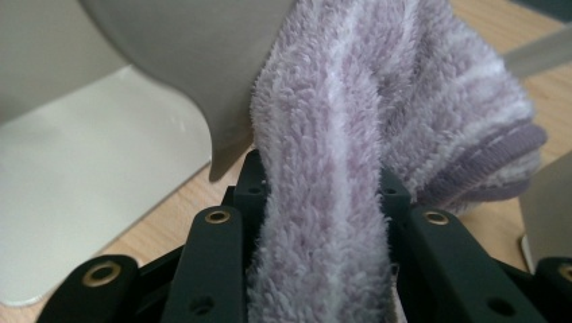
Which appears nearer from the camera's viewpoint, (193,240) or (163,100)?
(193,240)

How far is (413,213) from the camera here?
0.073 metres

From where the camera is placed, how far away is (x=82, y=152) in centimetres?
14.1

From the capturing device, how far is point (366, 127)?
0.081 m

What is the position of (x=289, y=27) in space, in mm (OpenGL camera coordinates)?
(1, 40, -88)

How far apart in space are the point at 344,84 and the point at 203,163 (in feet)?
0.299

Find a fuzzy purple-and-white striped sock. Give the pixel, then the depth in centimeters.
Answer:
(377, 86), 9.2 centimeters

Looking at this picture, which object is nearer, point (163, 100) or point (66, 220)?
point (66, 220)

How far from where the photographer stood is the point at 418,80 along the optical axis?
95 mm

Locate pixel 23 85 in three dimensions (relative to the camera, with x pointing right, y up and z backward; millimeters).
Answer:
(-141, 41, -157)

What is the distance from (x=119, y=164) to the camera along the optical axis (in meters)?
0.140

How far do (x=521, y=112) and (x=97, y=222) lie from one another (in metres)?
0.156

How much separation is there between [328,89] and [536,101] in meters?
0.243

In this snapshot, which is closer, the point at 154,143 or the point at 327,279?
the point at 327,279

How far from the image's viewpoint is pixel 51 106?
0.502 feet

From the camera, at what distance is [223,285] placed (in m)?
0.051

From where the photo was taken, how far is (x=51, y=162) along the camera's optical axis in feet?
0.444

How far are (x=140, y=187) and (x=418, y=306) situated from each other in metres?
0.121
